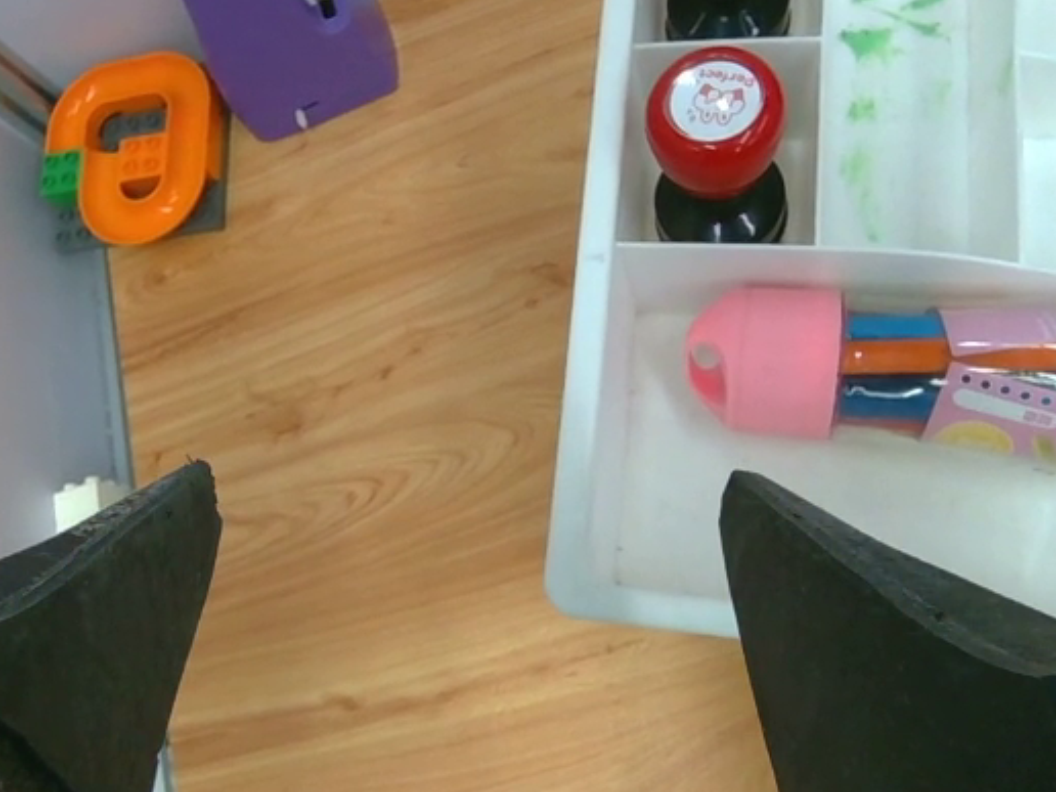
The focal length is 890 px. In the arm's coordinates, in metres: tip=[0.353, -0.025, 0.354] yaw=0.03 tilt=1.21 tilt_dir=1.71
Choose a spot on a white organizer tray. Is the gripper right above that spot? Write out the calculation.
White organizer tray: pixel (999, 58)
Spot straight below the gripper: (551, 541)
Gap right in the picture ≈ 0.131 m
Gap up in the picture ≈ 0.144 m
Picture right, in the arm's axes = (cos(yaw), sin(yaw)) = (cos(0.03), sin(0.03)) = (1.000, 0.030)
Picture up, in the arm's axes = (-sin(yaw), cos(yaw)) = (-0.030, 1.000)
Move = gap right × picture right + gap up × picture up = 0.131 × (1.000, 0.030) + 0.144 × (-0.030, 1.000) = (0.127, 0.148) m
Goal = tip + move = (0.353, -0.025) + (0.127, 0.148) = (0.480, 0.123) m
Length of the move = √(0.127² + 0.148²) = 0.195 m
Lined up (within 0.02 m)? 0.195 ≥ 0.02, so no
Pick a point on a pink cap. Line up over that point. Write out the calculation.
Pink cap: pixel (764, 338)
Spot straight below the gripper: (551, 541)
Gap right in the picture ≈ 0.055 m
Gap up in the picture ≈ 0.054 m
Picture right, in the arm's axes = (cos(yaw), sin(yaw)) = (cos(0.03), sin(0.03)) = (1.000, 0.030)
Picture up, in the arm's axes = (-sin(yaw), cos(yaw)) = (-0.030, 1.000)
Move = gap right × picture right + gap up × picture up = 0.055 × (1.000, 0.030) + 0.054 × (-0.030, 1.000) = (0.053, 0.056) m
Goal = tip + move = (0.353, -0.025) + (0.053, 0.056) = (0.406, 0.031) m
Length of the move = √(0.053² + 0.056²) = 0.077 m
Already lined up (within 0.02 m)? 0.077 ≥ 0.02, so no
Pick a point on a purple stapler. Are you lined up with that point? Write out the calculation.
Purple stapler: pixel (289, 17)
Spot straight below the gripper: (551, 541)
Gap right in the picture ≈ -0.178 m
Gap up in the picture ≈ 0.327 m
Picture right, in the arm's axes = (cos(yaw), sin(yaw)) = (cos(0.03), sin(0.03)) = (1.000, 0.030)
Picture up, in the arm's axes = (-sin(yaw), cos(yaw)) = (-0.030, 1.000)
Move = gap right × picture right + gap up × picture up = -0.178 × (1.000, 0.030) + 0.327 × (-0.030, 1.000) = (-0.188, 0.322) m
Goal = tip + move = (0.353, -0.025) + (-0.188, 0.322) = (0.165, 0.297) m
Length of the move = √((-0.188)² + 0.322²) = 0.373 m
Lined up (within 0.02 m)? 0.373 ≥ 0.02, so no
